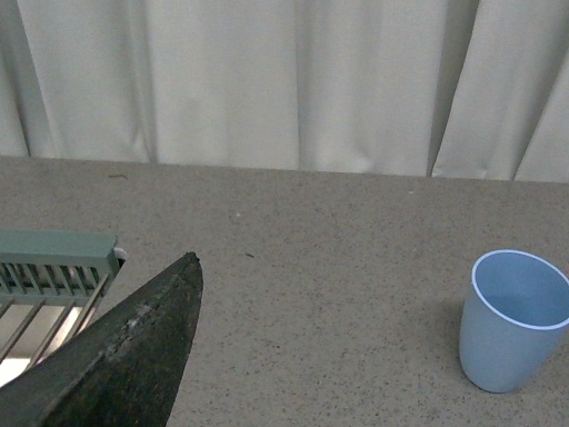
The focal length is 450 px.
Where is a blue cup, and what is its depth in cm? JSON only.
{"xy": [513, 333], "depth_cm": 32.0}
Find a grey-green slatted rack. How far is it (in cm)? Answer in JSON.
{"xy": [50, 265], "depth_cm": 47.1}
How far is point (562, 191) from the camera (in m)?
0.65
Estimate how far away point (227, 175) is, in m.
0.64
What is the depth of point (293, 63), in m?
0.56
